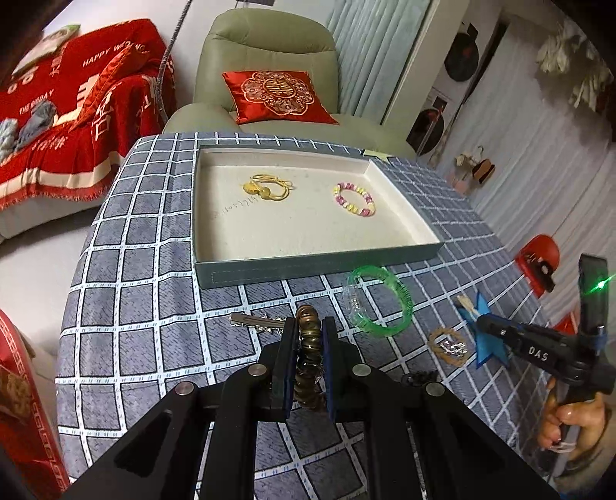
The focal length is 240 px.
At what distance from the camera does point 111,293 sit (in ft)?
0.499

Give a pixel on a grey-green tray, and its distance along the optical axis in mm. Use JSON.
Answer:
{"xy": [308, 265], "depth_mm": 206}

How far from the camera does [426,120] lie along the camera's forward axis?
144.1 centimetres

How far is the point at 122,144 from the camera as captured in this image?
52.7 cm

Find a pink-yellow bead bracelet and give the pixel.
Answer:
(354,199)

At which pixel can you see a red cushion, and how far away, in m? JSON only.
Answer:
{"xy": [277, 96], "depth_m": 0.755}

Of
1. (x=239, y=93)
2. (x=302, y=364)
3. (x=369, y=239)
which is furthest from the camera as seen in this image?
(x=239, y=93)

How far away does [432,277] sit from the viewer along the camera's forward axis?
0.912 feet

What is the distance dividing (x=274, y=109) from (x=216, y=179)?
65.3 cm

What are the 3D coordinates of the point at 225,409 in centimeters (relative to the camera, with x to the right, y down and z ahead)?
(-2.4, 4.1, 5.5)

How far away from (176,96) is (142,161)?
132.2 centimetres

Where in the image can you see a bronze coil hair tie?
(307, 348)

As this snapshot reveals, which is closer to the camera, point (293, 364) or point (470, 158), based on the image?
point (293, 364)

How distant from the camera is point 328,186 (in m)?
0.336

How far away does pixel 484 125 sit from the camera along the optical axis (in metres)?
1.562

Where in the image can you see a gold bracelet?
[268, 187]

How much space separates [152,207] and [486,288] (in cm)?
47.8

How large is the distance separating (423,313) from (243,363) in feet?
0.616

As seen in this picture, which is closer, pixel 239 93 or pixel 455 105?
pixel 239 93

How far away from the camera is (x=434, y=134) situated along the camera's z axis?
5.508ft

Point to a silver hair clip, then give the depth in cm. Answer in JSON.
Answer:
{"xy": [256, 321], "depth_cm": 17.7}

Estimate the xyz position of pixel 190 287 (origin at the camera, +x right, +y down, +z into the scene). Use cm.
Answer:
(-10.2, 2.1, 18.3)

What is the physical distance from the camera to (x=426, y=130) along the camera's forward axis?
1.439 m
